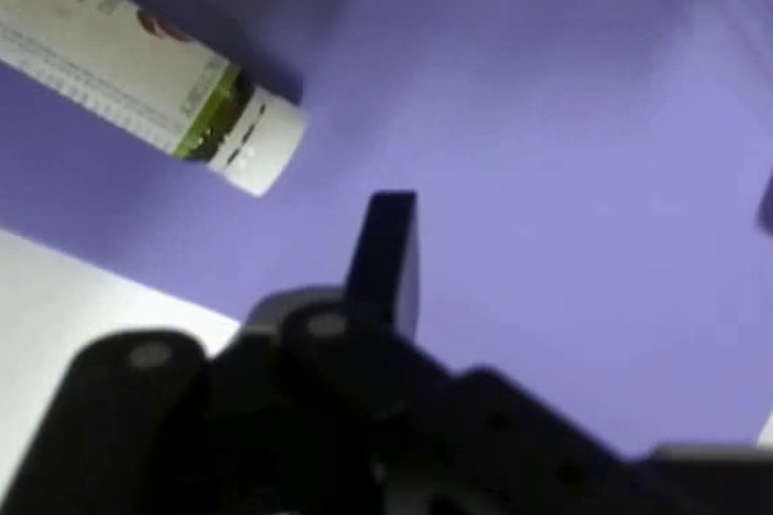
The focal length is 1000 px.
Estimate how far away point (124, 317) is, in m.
0.236
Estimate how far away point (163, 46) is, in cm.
20.7
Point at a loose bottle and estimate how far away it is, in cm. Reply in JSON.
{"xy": [110, 50], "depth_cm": 20.3}
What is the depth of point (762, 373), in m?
0.282
